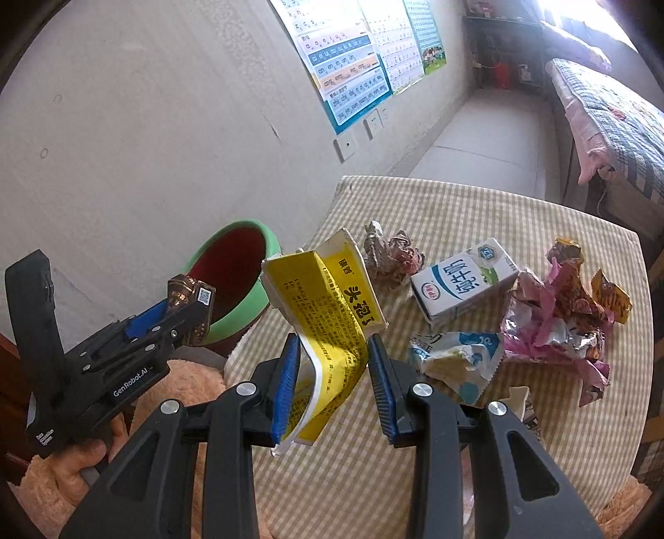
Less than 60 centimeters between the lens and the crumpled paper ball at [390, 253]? yes
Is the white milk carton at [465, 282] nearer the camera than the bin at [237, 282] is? yes
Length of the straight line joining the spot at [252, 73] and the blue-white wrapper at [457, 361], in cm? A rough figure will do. 69 centimeters
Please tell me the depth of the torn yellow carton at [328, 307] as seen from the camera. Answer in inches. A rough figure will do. 4 inches
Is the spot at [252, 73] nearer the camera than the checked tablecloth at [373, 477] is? no
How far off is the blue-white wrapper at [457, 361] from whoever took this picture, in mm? 193 millimeters
